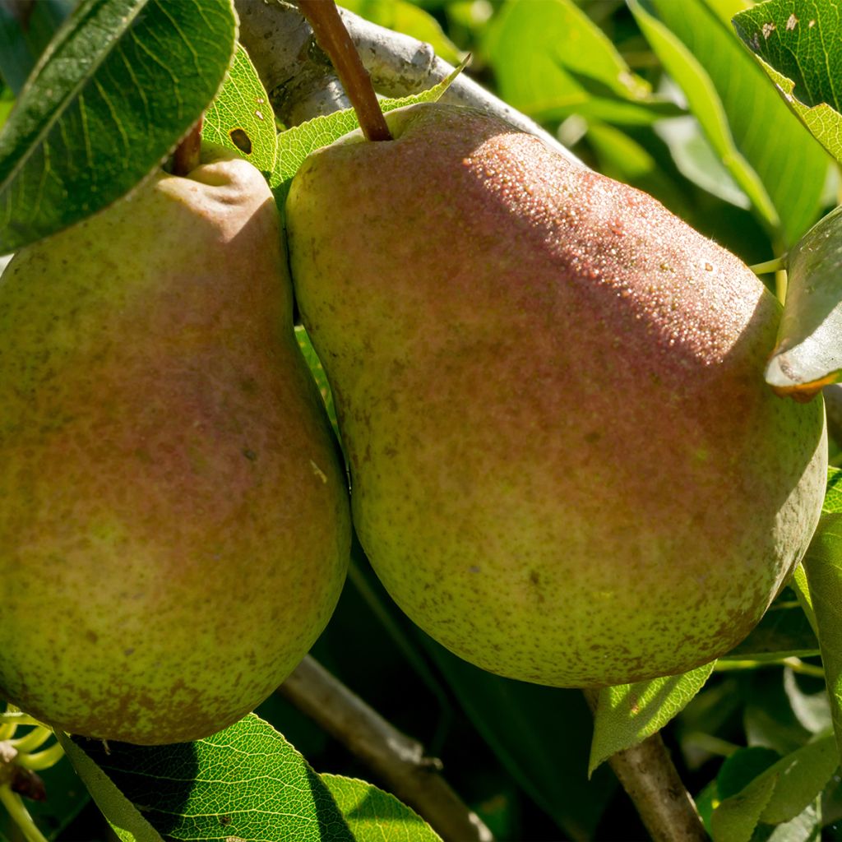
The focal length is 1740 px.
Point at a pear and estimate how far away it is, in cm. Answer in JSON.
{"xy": [548, 404], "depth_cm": 22.8}
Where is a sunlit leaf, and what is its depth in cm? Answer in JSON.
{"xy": [244, 115], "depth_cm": 26.4}
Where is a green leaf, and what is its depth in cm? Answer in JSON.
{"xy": [331, 132], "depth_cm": 27.1}
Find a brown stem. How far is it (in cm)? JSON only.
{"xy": [188, 150], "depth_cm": 25.0}
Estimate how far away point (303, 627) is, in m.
0.24
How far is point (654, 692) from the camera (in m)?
0.27
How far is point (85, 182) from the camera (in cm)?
20.8
